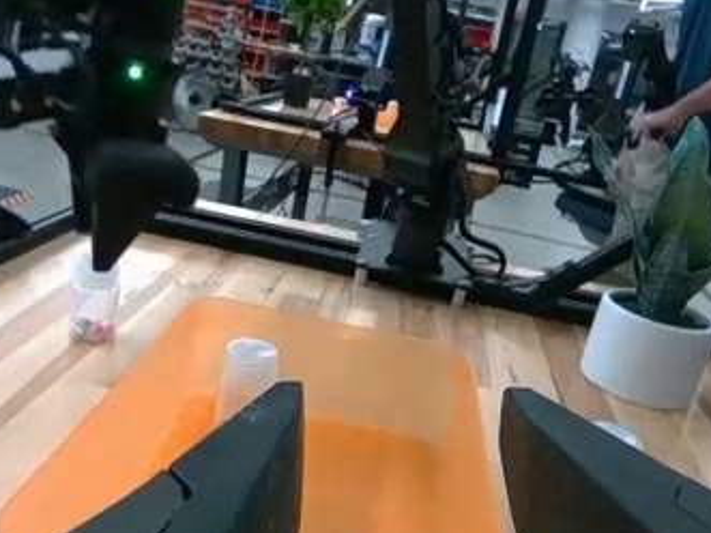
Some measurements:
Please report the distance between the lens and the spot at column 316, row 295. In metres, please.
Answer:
Approximately 0.693 metres.
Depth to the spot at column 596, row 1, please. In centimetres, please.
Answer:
Approximately 376.2 centimetres.
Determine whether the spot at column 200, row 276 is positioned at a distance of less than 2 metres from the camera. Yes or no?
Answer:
Yes.
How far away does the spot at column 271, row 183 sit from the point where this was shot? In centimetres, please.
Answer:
Approximately 215.3 centimetres.
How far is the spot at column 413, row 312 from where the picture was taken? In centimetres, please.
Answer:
Approximately 69.3 centimetres.
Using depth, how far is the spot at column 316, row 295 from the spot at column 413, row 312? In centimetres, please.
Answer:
Approximately 9.8 centimetres.
